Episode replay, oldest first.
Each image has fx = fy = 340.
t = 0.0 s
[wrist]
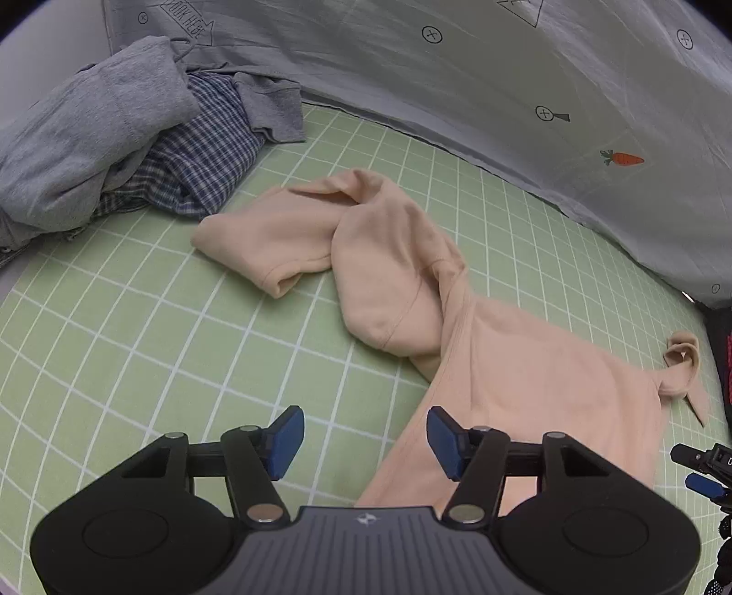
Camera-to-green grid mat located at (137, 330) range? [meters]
0.212 m

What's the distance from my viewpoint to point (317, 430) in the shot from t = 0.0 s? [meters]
0.215 m

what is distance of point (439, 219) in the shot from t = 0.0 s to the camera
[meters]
0.353 m

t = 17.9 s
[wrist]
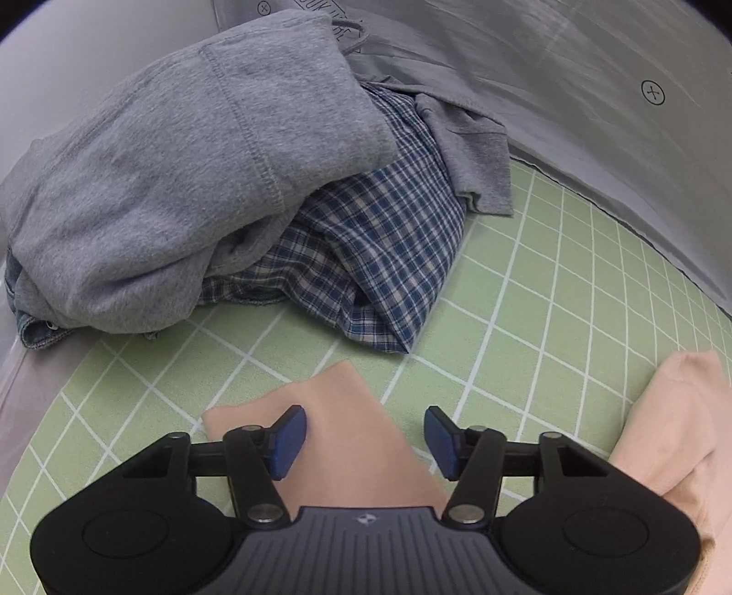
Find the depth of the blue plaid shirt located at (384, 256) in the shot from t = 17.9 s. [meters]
0.168 m

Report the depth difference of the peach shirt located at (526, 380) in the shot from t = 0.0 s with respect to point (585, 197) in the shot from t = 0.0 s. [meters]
-0.169 m

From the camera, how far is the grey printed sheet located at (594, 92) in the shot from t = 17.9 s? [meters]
0.227 m

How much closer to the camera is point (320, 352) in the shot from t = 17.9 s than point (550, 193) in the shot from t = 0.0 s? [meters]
0.274 m

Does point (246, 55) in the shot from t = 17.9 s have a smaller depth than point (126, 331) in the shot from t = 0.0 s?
yes

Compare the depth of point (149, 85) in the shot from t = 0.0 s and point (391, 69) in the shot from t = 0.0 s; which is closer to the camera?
point (149, 85) in the shot from t = 0.0 s

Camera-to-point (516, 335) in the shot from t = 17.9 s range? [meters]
0.201 m

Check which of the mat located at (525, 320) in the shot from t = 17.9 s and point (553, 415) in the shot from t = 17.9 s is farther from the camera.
the mat located at (525, 320) in the shot from t = 17.9 s

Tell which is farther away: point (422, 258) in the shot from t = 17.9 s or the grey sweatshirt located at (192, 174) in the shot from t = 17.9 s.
point (422, 258) in the shot from t = 17.9 s

